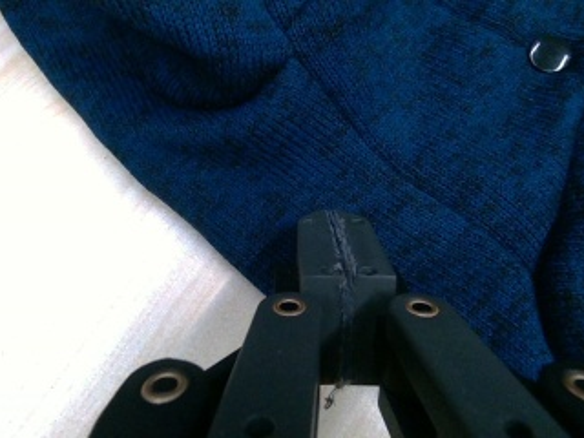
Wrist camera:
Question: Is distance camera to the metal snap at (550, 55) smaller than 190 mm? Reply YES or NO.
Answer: YES

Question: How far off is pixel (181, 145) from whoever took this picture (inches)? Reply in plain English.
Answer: Pixel (181, 145) appears at a camera distance of 4.7 in.

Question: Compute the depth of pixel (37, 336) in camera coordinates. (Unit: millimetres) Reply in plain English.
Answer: From where the picture was taken, pixel (37, 336) is about 109 mm away.

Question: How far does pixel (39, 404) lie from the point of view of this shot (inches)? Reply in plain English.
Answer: The estimated depth of pixel (39, 404) from the camera is 4.1 in.

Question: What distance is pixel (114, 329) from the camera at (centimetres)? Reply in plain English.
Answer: Looking through the camera, pixel (114, 329) is about 11.0 cm away.

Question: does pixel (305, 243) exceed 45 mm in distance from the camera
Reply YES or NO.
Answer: YES

